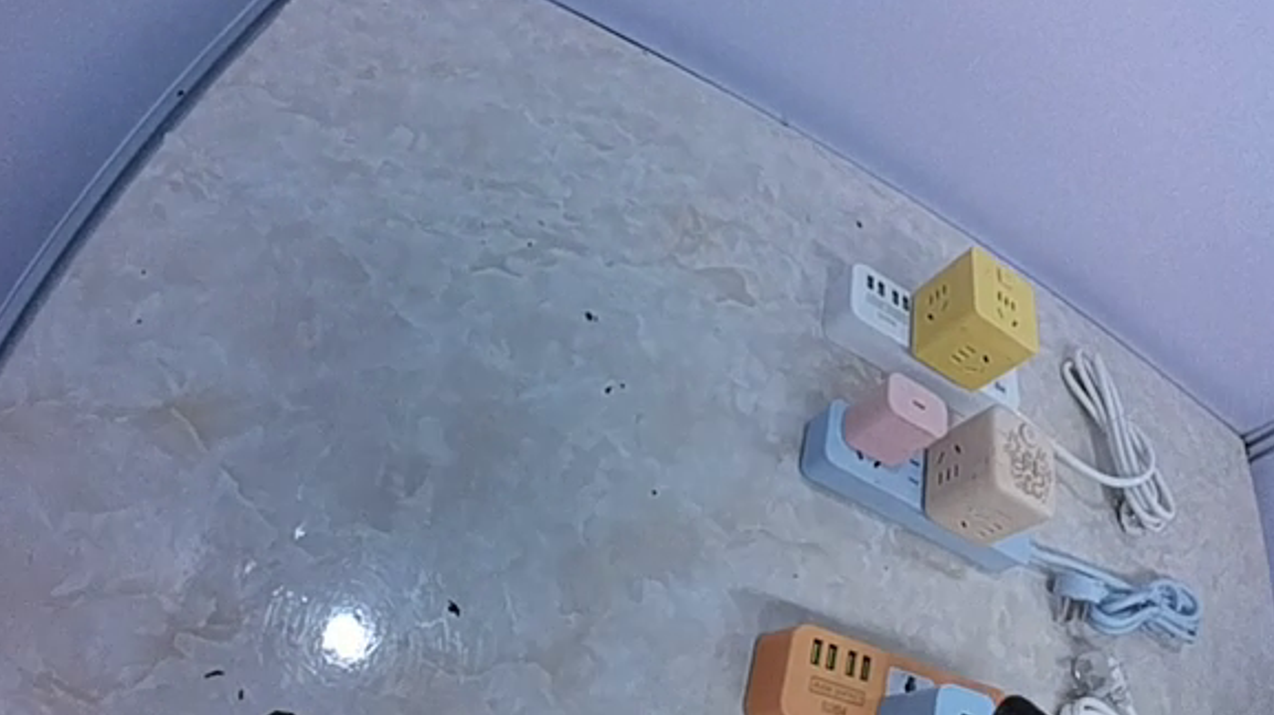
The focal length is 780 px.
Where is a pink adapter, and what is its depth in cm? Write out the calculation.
Position in the image: (901, 415)
Endpoints: (859, 451), (931, 392)
Apparent size = sqrt((931 - 859)**2 + (451 - 392)**2) = 93 px
Real size ~ 5.1 cm
Depth = focal length * real size / apparent size = 780 * 5.1 / 93 = 42.8 cm
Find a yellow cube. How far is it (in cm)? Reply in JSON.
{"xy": [974, 314], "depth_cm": 43.1}
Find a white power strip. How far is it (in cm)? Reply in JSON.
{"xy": [866, 321], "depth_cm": 47.4}
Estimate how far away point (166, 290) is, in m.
0.319
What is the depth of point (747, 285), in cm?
48.4
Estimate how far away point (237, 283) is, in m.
0.337
